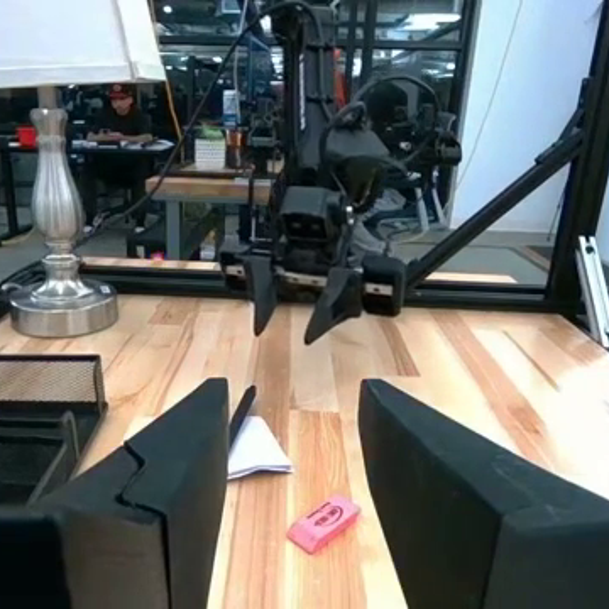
Work out how far left or right the pink eraser is from the claw. (in millimetres) Answer: It's 43 millimeters to the right.
How far should I advance the hand so its fingertips are level with the pink eraser? (in millimetres) Answer: Approx. 183 millimeters.
